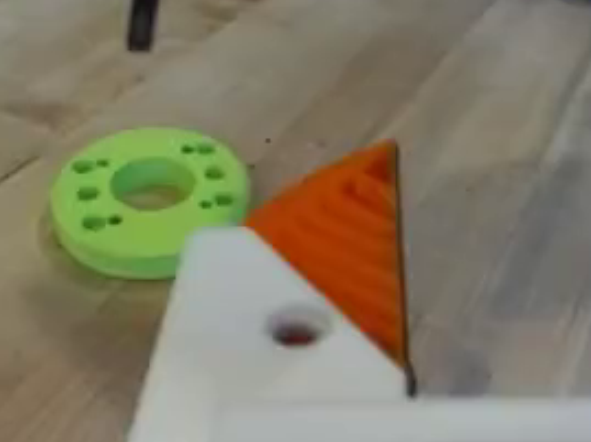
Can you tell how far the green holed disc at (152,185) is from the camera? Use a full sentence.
The estimated depth of the green holed disc at (152,185) from the camera is 40.4 cm.
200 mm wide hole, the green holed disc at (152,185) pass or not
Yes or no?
yes
